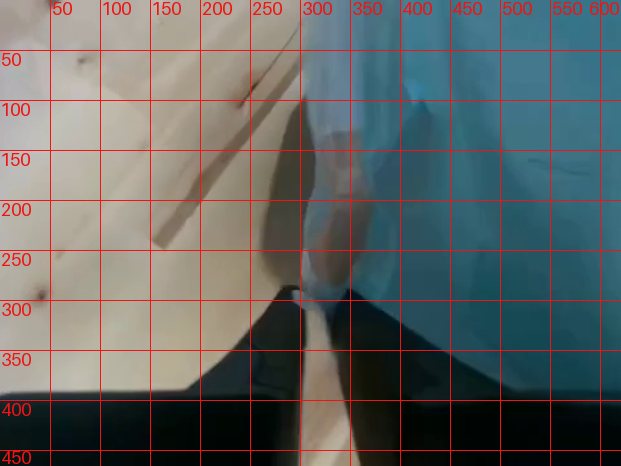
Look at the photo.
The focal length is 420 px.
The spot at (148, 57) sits 23 cm from the camera.
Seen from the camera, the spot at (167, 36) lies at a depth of 23 cm.
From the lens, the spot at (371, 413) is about 7 cm away.
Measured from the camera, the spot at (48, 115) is 21 cm away.
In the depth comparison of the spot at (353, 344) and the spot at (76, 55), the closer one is the spot at (353, 344).
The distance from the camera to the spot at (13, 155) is 20 cm.
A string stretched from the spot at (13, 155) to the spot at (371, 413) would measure 22 cm.
